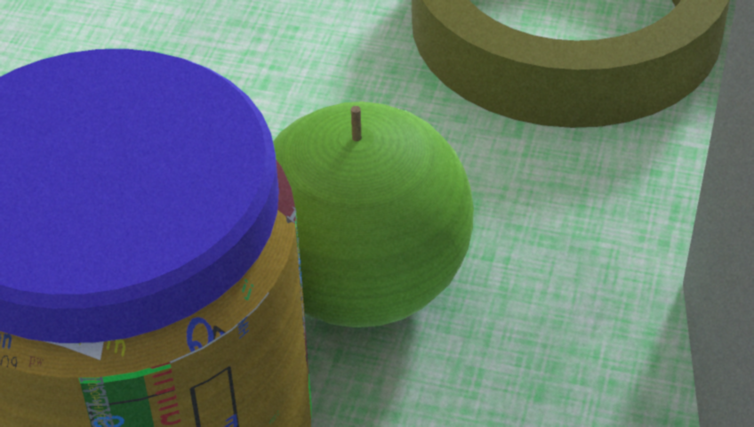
camera depth of the spot at pixel column 239, row 424 - 34.9 centimeters
distance from the spot at pixel column 98, row 219 to the spot at pixel column 312, row 91 - 18.3 centimeters
viewer distance to the spot at pixel column 312, row 91 - 49.5 centimeters
depth offset the spot at pixel column 349, row 261 relative to the spot at pixel column 98, row 219 - 7.0 centimeters
distance from camera to the spot at pixel column 252, row 293 - 33.0 centimeters
estimated depth of the spot at pixel column 631, row 260 - 44.3 centimeters
